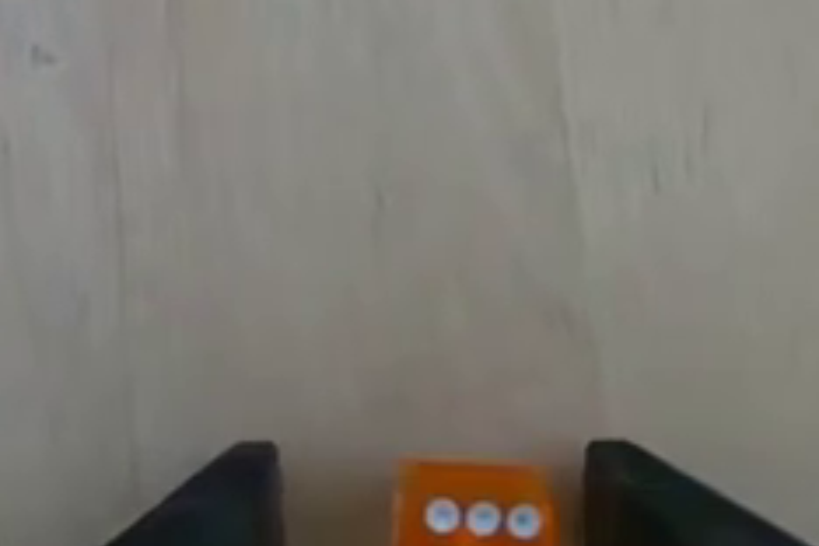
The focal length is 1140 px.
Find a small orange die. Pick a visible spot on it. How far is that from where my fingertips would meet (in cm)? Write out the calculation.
Where the fingertips would meet: at (417, 492), depth ≈ 11.0 cm
Small orange die: at (477, 523), depth ≈ 10.7 cm
Forward = object depth - fingertip depth = 10.7 - 11.0 = -0.3 cm
Right of the fingertips ≈ 0.5 cm
Down from the fingertips ≈ 0.3 cm
Total distance = √(forward² + right² + down²) = √((-0.3)² + 0.5² + 0.3²) = 0.7 cm
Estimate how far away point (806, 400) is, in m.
0.117
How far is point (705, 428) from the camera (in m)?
0.117
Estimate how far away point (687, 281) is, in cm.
11.9
